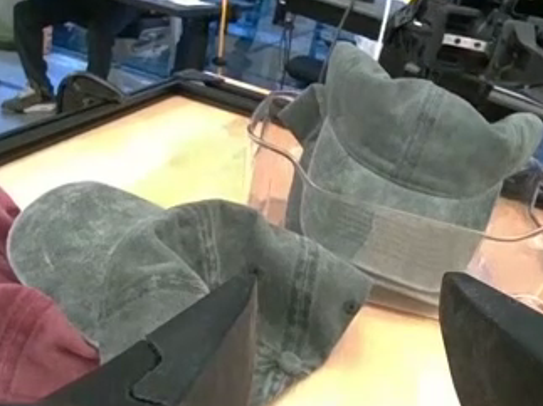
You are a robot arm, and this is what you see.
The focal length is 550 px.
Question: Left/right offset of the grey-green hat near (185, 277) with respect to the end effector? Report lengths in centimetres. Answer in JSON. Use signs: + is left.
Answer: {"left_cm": 6.2}

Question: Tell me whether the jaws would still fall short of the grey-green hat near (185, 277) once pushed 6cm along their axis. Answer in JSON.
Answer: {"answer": true}

